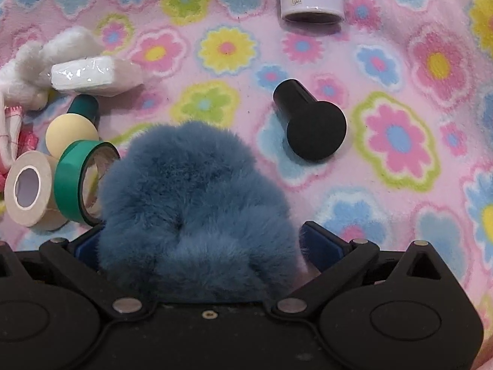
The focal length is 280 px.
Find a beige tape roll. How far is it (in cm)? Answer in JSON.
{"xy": [29, 189], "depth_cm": 14.9}
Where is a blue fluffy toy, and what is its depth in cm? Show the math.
Position in the image: (193, 206)
Opposite edges: (101, 212), (290, 212)
Span in the image = 290 − 101 = 189 px
True span ≈ 8.2 cm
Depth = focal length × true span / span in the image = 280 × 8.2 / 189 = 12.1 cm
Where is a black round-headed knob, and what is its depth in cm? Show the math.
Position in the image: (311, 125)
Opposite edges: (289, 146), (318, 101)
Span in the image = √((318 − 289)² + (146 − 101)²) = 54 px
True span ≈ 3.2 cm
Depth = focal length × true span / span in the image = 280 × 3.2 / 54 = 16.6 cm
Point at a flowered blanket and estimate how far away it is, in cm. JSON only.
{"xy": [226, 48], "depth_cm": 24.1}
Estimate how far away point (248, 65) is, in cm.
22.6
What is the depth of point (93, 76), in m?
0.177
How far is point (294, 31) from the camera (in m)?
0.246
